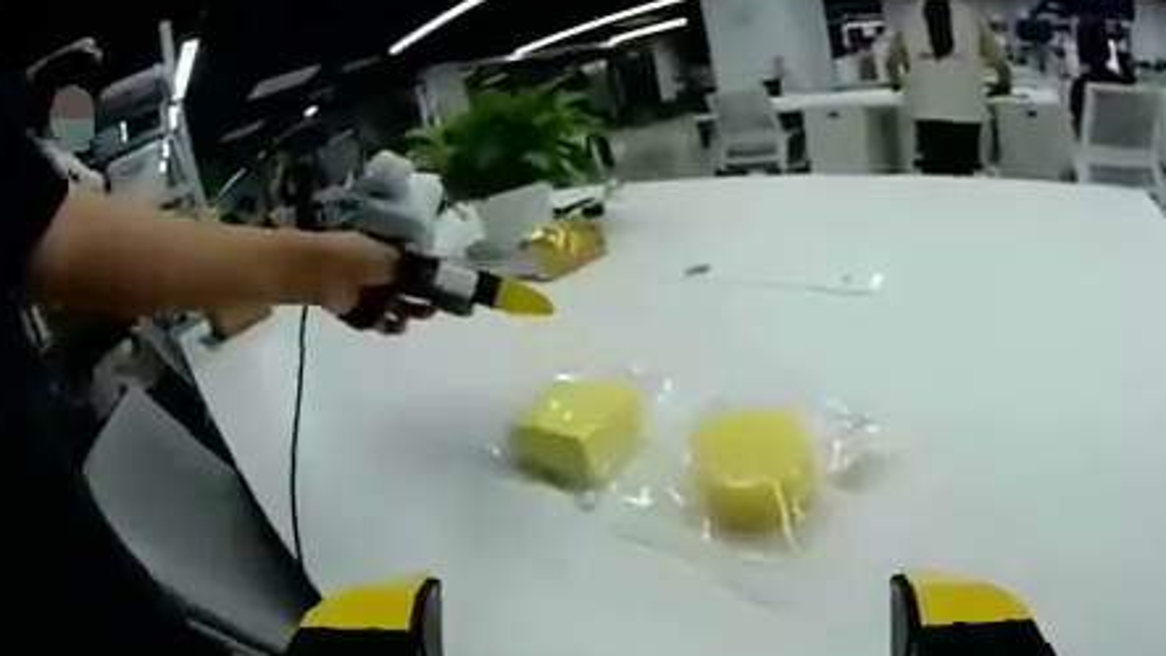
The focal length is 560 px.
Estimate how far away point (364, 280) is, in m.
0.408
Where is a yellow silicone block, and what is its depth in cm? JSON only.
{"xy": [580, 433], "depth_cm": 40.1}
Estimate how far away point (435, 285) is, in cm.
43.0
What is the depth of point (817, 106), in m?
3.163
